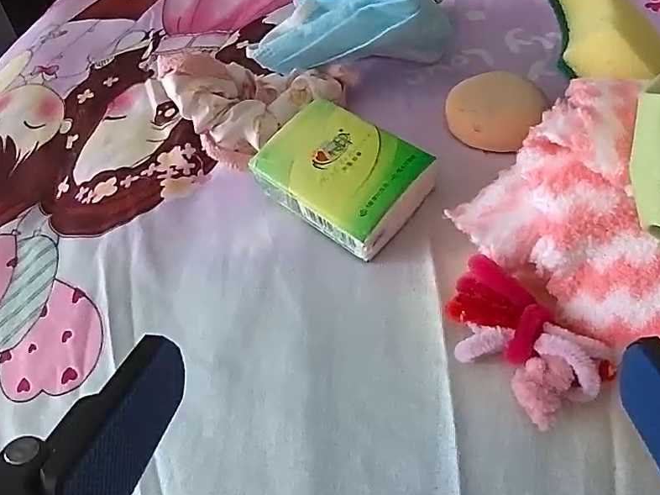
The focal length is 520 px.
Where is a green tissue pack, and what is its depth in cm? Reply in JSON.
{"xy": [342, 178], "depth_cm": 19.8}
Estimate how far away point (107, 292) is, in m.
0.201
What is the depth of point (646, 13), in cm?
30.7
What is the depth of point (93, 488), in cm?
6.4
